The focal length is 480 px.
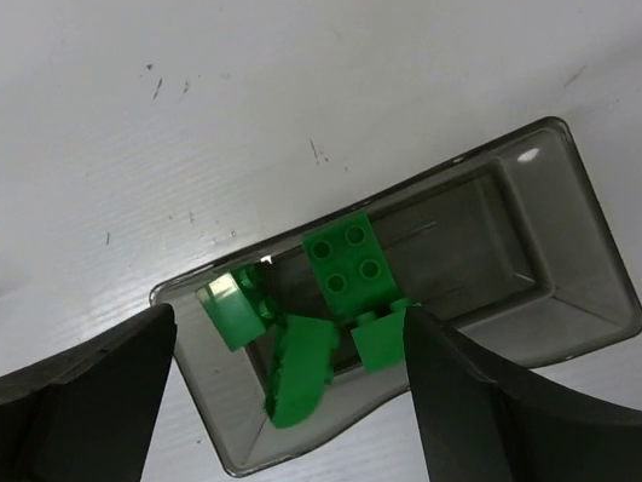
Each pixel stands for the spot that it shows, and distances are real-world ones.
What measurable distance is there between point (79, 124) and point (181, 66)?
0.203 ft

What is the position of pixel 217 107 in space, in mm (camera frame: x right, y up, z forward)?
(-52, 66, 235)

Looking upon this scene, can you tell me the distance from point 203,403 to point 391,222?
118 mm

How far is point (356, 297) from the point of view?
21.0 cm

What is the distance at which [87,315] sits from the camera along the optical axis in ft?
0.808

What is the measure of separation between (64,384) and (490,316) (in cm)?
19.4

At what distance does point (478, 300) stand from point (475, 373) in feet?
0.475

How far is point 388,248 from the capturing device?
0.230 m

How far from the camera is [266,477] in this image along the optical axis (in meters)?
0.243

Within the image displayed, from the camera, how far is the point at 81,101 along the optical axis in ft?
0.790

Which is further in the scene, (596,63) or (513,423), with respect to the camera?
(596,63)

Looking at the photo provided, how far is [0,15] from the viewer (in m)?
0.242

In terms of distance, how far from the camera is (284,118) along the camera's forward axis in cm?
23.2

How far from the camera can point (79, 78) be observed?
240mm

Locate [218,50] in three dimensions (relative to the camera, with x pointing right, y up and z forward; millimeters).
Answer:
(-51, 93, 233)

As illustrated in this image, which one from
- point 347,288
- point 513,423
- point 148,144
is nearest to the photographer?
point 513,423

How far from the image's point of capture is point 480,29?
22.3 cm

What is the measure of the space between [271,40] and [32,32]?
0.126 metres

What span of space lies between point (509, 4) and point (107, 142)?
205mm

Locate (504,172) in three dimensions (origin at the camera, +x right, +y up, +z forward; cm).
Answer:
(8.5, 3.2, 22.3)

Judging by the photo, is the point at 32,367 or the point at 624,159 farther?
the point at 624,159

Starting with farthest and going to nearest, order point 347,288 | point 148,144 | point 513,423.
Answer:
point 148,144
point 347,288
point 513,423

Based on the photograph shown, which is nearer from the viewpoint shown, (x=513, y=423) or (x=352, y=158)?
(x=513, y=423)
